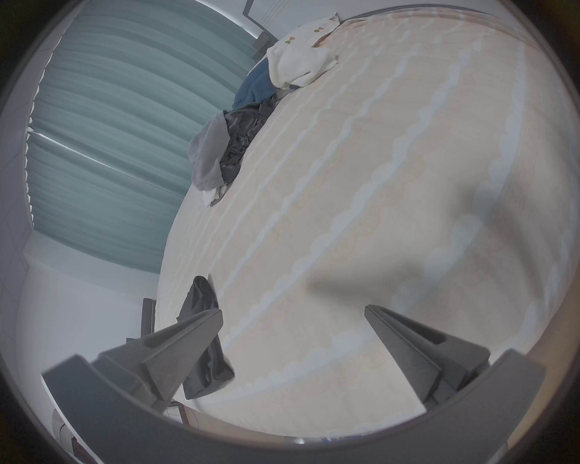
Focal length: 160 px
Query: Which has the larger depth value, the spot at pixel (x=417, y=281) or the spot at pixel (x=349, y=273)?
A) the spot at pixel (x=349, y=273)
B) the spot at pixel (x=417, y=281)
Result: A
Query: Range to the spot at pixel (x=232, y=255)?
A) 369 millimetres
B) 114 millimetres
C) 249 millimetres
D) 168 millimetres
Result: C
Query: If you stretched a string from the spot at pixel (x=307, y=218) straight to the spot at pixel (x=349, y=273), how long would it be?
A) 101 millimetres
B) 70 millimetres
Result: B
